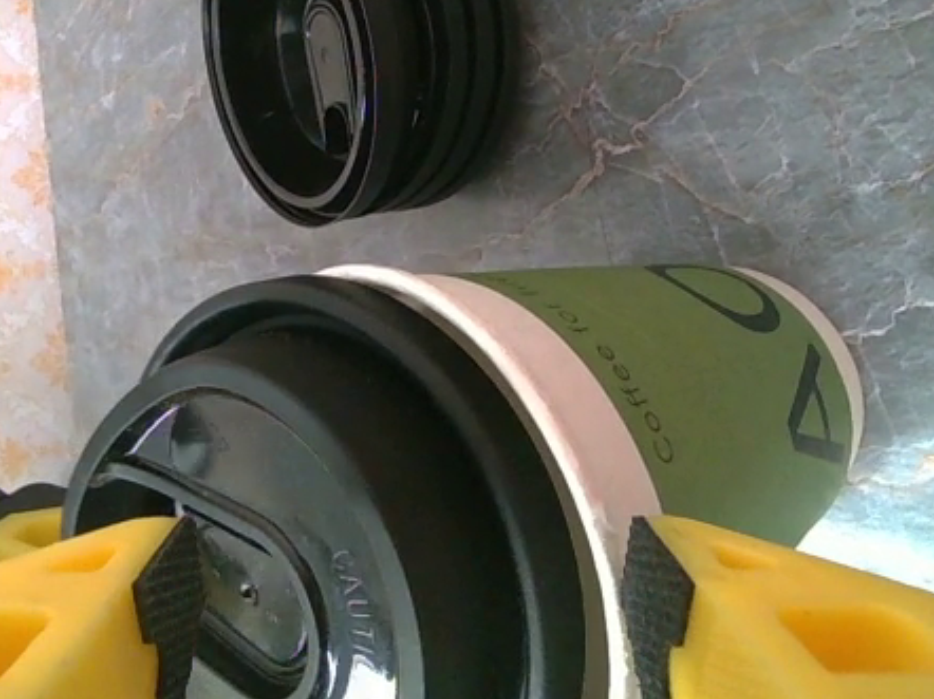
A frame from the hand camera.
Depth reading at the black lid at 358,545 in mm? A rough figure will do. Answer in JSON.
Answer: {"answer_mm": 100}
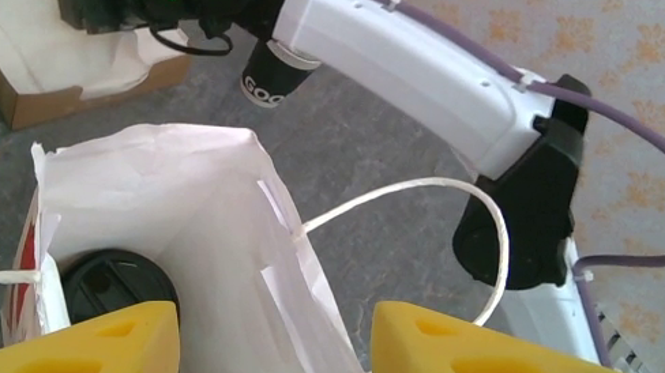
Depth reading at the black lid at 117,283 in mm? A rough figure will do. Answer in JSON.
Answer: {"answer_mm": 354}
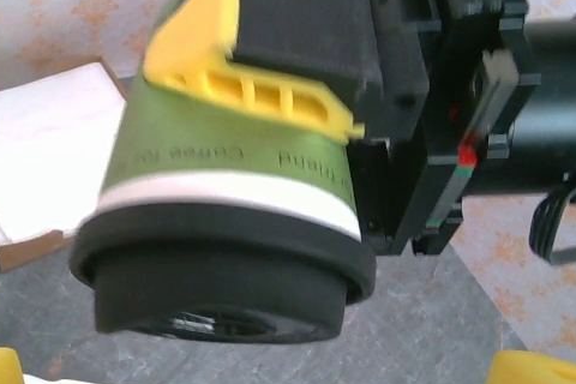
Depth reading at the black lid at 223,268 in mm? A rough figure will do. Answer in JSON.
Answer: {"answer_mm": 105}
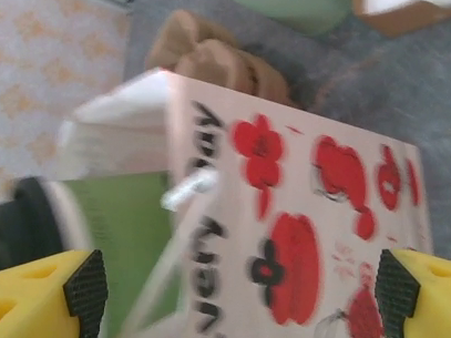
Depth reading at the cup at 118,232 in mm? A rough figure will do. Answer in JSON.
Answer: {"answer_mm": 187}
